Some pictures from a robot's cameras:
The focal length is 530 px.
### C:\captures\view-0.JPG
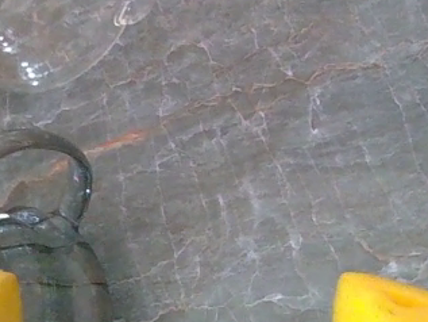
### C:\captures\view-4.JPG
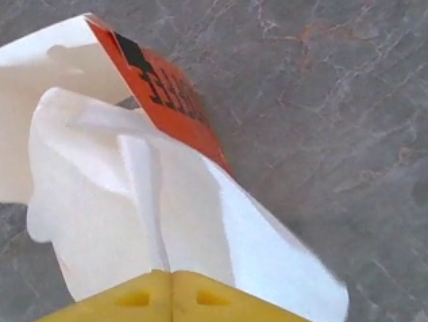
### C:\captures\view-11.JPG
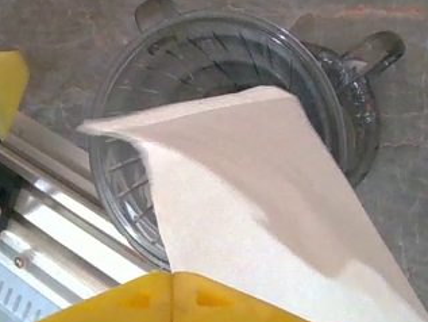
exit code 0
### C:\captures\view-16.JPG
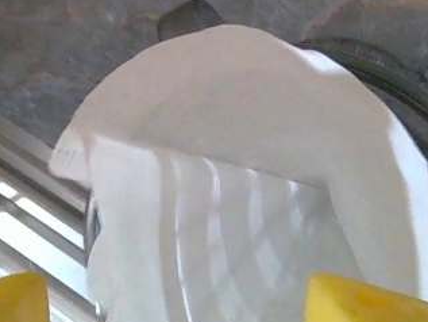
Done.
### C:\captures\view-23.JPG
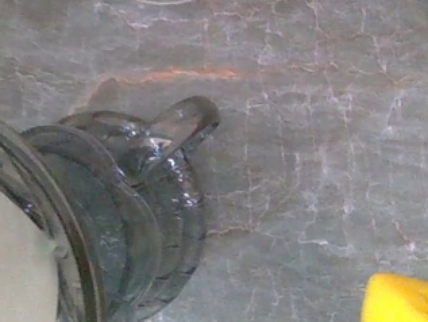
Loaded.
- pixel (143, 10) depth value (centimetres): 28.7
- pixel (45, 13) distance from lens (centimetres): 29.3
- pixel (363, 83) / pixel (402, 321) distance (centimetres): 20.9
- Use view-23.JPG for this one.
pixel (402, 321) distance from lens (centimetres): 8.4
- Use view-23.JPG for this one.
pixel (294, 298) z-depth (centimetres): 28.4
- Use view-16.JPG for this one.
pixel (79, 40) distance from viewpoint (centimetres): 32.3
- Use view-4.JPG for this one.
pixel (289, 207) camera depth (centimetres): 28.4
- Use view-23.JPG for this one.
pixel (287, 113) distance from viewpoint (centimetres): 28.1
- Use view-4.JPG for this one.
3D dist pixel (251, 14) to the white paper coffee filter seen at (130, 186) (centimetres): 18.4
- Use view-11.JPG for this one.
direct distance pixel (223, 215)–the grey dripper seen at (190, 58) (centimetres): 9.7
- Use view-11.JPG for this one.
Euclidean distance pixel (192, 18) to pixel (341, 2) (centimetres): 17.2
